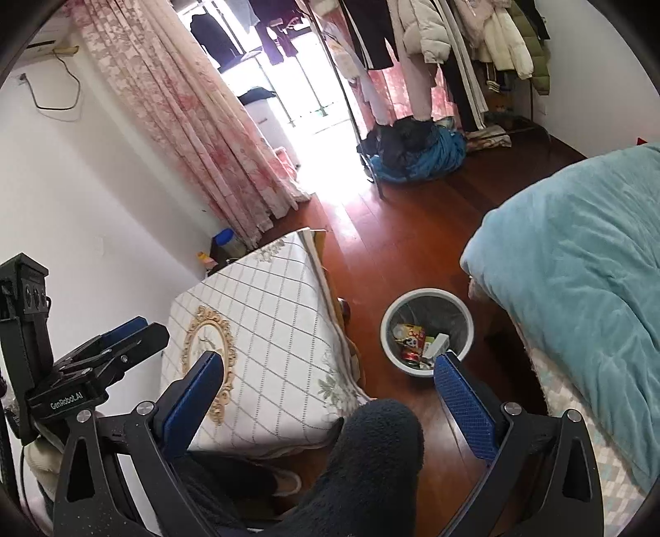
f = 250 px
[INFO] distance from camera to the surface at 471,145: 4.3 ft
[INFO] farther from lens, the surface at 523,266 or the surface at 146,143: The surface at 146,143
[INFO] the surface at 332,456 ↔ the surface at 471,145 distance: 5.9 ft
